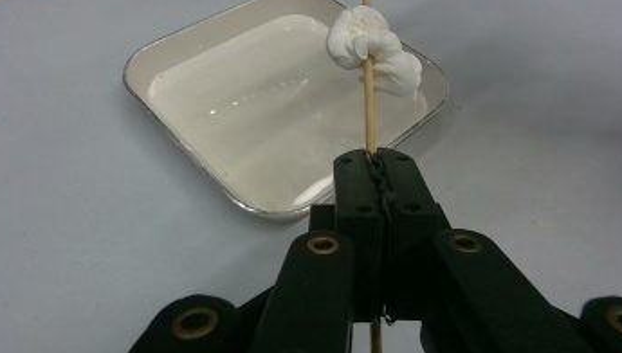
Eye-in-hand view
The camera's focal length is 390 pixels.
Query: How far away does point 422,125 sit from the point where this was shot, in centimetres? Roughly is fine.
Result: 22 centimetres
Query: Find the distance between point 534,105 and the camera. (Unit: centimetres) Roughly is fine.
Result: 25 centimetres
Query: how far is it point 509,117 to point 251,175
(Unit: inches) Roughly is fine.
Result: 6 inches
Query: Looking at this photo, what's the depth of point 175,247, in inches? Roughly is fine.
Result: 7 inches
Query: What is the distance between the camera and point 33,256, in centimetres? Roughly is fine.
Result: 18 centimetres
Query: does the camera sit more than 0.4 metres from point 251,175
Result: no
